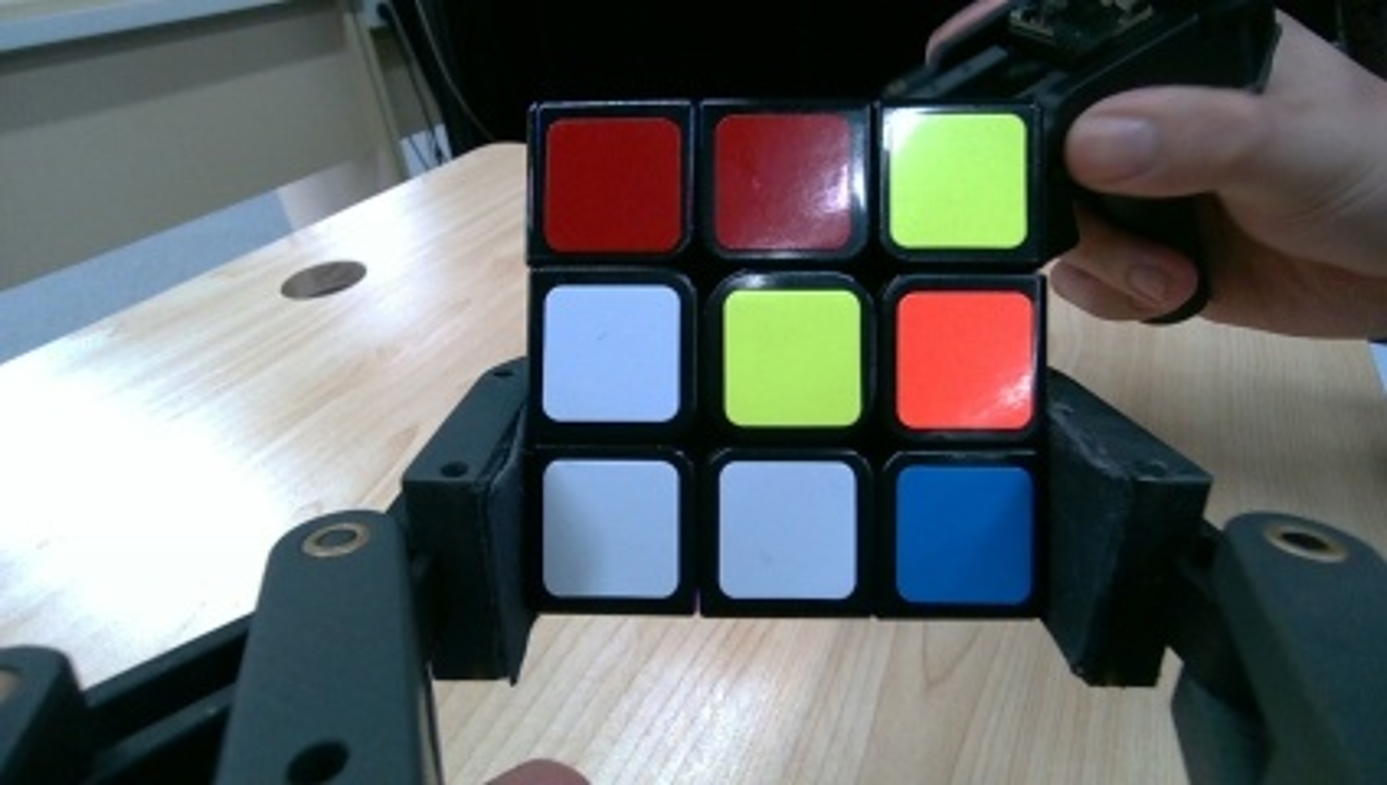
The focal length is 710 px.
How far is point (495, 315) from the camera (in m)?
0.377
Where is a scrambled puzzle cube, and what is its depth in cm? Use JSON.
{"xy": [786, 407], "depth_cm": 8.2}
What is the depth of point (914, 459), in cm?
8.2
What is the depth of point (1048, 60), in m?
0.188
